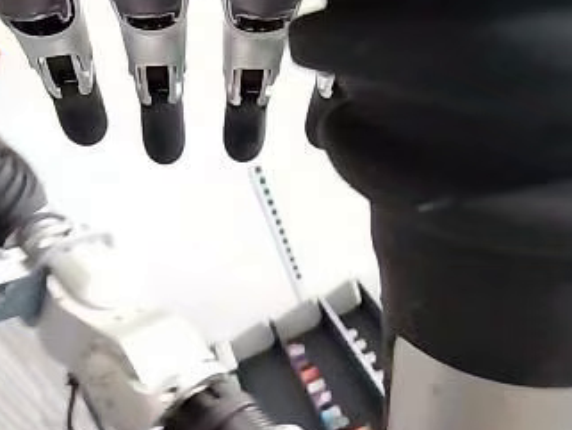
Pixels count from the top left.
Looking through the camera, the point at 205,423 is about 279mm away.
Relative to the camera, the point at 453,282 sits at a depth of 80mm.
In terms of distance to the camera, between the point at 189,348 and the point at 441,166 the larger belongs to the point at 189,348.
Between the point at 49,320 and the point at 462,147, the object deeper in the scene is the point at 49,320.
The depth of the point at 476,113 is 62mm.
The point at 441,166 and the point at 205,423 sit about 249mm from each other.
